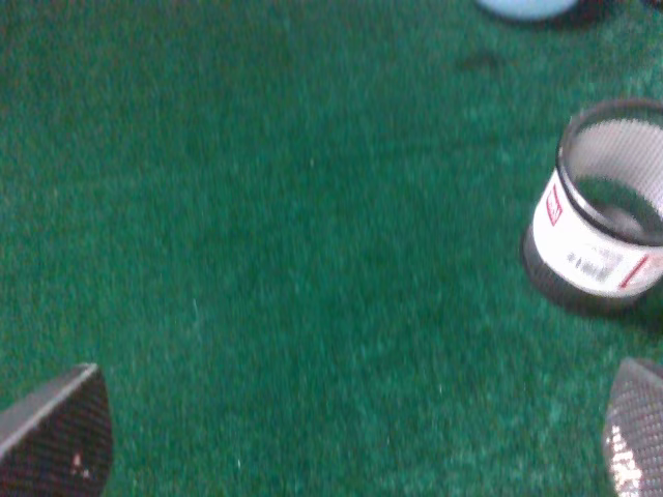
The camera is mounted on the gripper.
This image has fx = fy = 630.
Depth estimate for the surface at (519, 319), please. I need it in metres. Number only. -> 0.384
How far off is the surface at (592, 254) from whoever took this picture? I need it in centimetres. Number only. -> 33.4
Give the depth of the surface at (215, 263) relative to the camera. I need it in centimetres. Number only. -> 40.8
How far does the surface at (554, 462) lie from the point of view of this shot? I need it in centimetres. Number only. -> 34.3
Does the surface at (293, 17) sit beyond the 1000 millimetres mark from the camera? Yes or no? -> No.
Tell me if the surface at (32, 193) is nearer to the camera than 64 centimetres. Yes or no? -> Yes.
